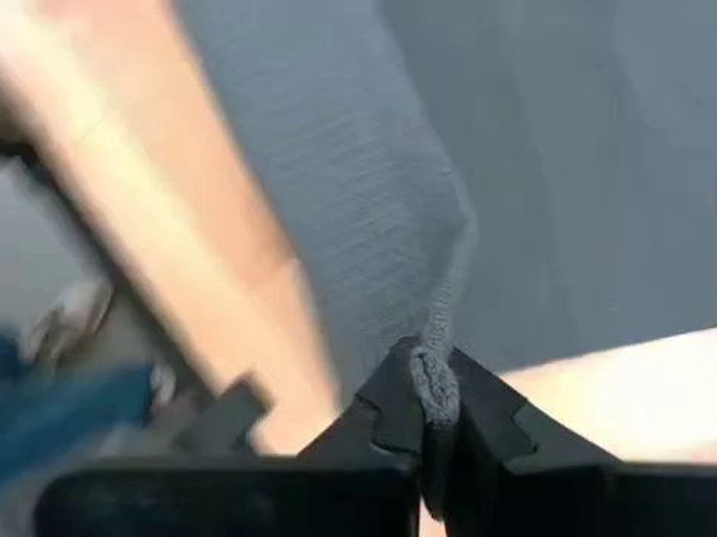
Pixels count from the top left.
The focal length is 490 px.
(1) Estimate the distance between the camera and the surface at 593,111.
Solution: 9.8 inches
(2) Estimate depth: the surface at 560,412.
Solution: 9.9 inches
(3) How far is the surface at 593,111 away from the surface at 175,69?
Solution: 9.4 inches
